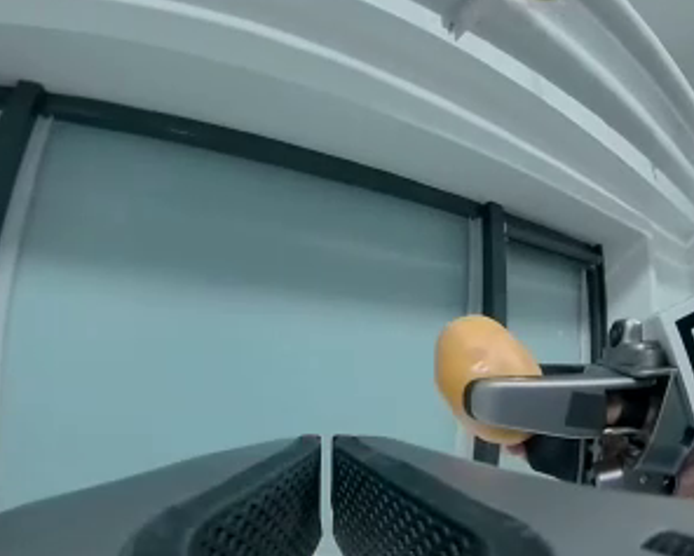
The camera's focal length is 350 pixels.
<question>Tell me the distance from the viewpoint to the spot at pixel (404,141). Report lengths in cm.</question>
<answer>103.3 cm</answer>
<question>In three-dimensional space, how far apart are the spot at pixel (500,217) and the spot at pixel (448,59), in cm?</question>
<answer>70.8 cm</answer>
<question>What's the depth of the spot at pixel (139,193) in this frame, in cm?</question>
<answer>93.2 cm</answer>
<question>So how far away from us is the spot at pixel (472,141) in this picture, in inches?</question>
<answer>40.9 in</answer>
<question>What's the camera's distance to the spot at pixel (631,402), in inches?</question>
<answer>6.9 in</answer>
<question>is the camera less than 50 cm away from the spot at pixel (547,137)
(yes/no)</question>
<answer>No</answer>
